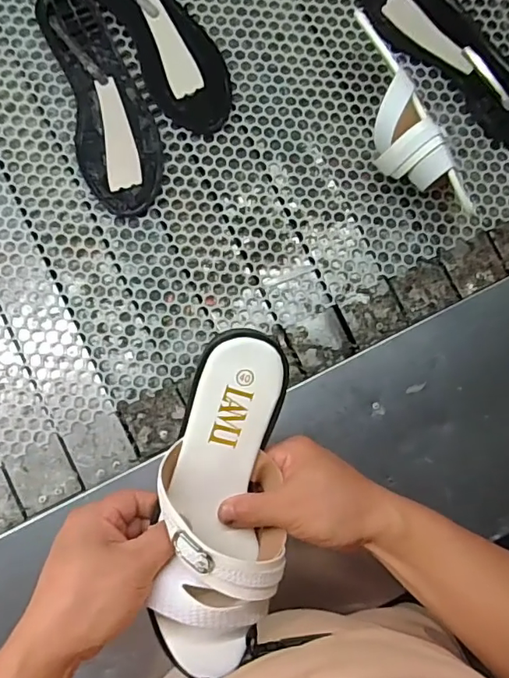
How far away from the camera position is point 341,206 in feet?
1.893

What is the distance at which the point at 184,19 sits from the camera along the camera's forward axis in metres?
0.594

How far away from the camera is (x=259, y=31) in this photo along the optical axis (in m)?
0.602

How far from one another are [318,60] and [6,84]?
35.2 centimetres

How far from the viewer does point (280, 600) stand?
1.659ft

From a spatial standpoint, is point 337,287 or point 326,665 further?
point 337,287

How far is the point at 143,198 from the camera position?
0.566 metres

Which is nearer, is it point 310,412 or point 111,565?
point 111,565

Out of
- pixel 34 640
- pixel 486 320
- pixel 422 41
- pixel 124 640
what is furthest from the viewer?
pixel 422 41

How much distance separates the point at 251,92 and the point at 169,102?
3.68 inches

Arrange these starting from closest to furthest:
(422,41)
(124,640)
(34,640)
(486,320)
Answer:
(34,640), (124,640), (486,320), (422,41)

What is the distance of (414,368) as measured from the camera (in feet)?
1.755

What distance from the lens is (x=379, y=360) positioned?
533 millimetres

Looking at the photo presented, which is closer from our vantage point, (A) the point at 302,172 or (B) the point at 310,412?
(B) the point at 310,412

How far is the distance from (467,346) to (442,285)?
0.078 meters

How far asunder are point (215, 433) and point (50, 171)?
385mm

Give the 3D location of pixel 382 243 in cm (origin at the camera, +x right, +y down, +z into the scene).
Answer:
(14.5, -10.7, 57.4)

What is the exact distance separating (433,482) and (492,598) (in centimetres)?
19.7

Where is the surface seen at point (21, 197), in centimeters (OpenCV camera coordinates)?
(-25.5, -15.4, 56.9)

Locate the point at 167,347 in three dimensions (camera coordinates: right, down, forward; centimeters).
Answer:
(-9.3, 1.0, 55.0)

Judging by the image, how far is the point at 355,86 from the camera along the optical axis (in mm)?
596

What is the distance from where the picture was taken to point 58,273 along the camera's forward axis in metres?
0.560

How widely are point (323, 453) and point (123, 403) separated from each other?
255 mm
